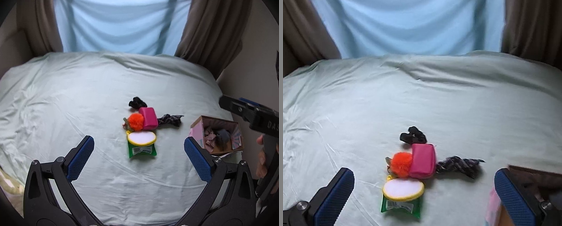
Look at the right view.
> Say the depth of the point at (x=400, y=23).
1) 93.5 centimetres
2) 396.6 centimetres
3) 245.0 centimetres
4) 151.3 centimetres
1)
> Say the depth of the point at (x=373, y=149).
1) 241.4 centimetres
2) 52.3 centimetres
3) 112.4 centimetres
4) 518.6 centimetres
2)
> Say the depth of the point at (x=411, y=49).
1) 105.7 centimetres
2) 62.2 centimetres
1)
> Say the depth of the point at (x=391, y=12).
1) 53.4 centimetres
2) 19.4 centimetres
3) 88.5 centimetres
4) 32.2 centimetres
3)
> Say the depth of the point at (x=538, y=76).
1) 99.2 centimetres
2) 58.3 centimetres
2)
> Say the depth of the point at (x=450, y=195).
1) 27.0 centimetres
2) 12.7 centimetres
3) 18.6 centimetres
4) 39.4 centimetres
4)
